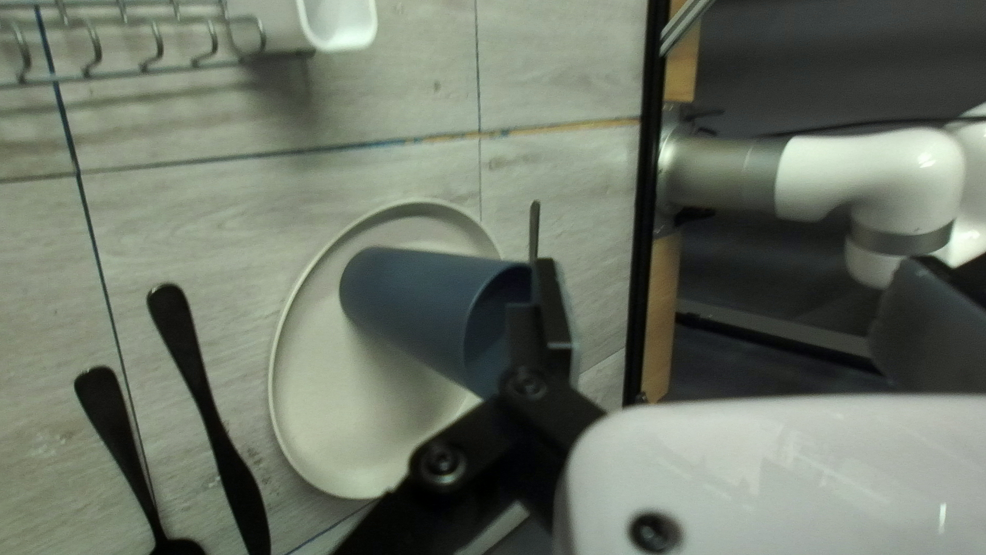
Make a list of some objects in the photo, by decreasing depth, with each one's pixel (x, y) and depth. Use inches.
1. white plate: [349, 409]; 17.8 in
2. black spoon: [169, 308]; 13.4 in
3. black spoon: [98, 392]; 12.6 in

